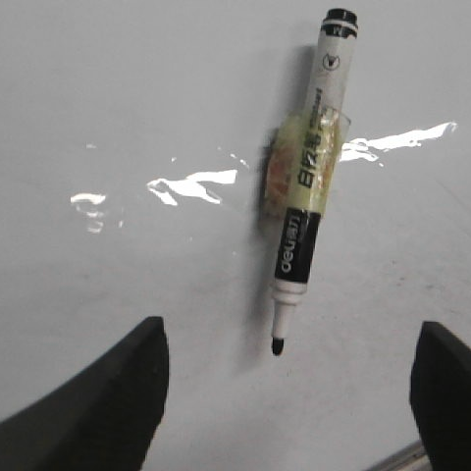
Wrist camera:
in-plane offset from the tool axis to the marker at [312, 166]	Right: 0.8 centimeters, then up: 2.4 centimeters.
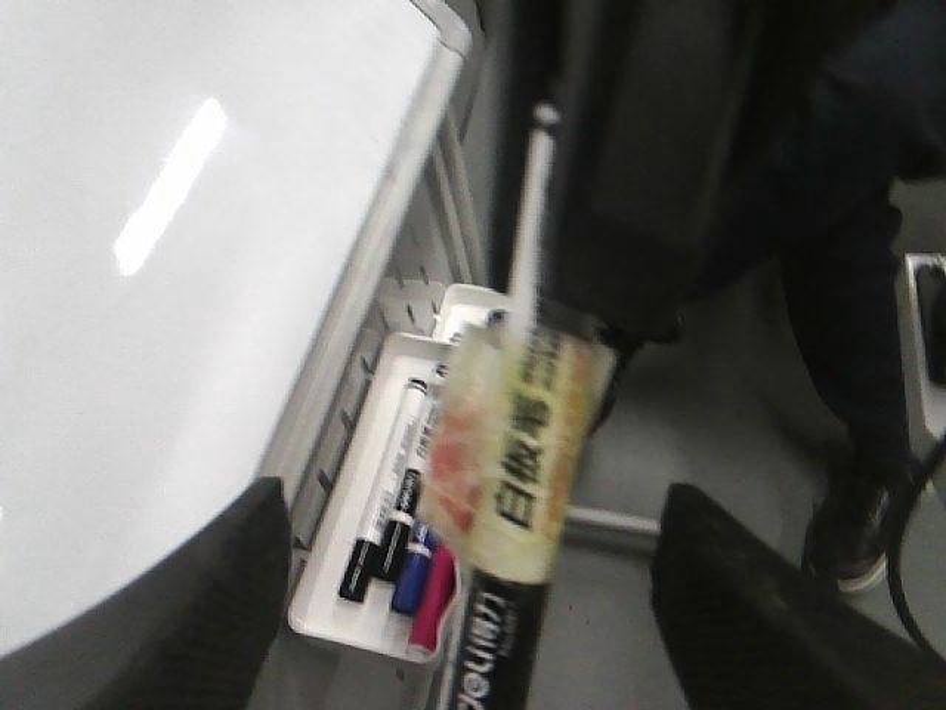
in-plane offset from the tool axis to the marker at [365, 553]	Left: 6.0 centimeters, then down: 20.5 centimeters.
